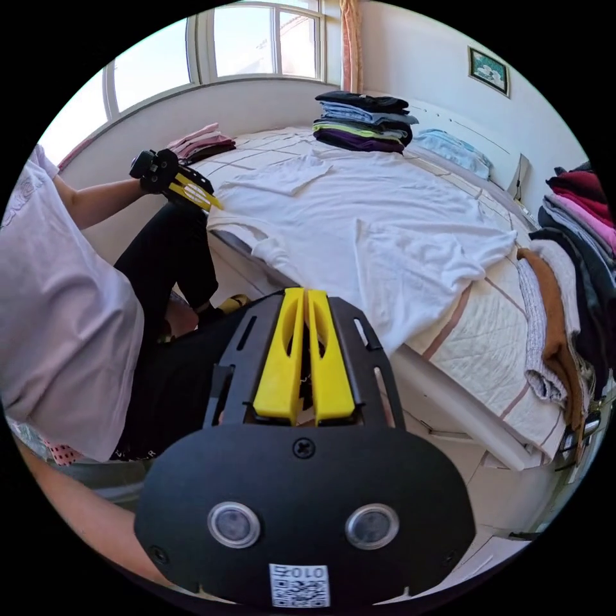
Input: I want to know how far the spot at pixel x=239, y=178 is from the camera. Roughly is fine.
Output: approx. 353 mm
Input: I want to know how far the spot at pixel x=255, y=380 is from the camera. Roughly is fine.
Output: approx. 68 mm
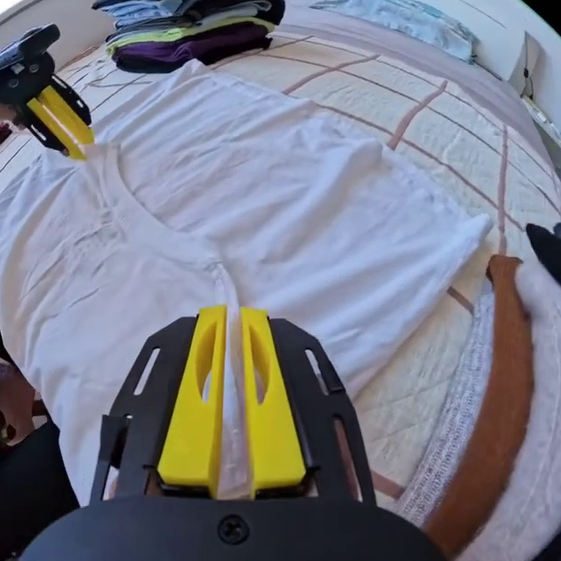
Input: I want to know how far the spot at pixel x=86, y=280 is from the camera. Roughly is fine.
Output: approx. 206 mm
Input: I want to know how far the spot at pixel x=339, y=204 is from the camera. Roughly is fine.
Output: approx. 243 mm
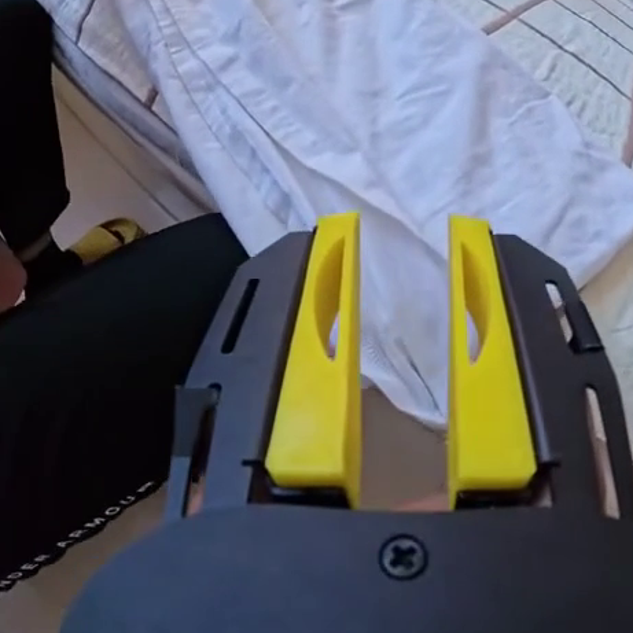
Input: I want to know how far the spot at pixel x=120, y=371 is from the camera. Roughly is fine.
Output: approx. 194 mm
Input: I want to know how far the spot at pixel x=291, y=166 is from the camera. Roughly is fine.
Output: approx. 211 mm
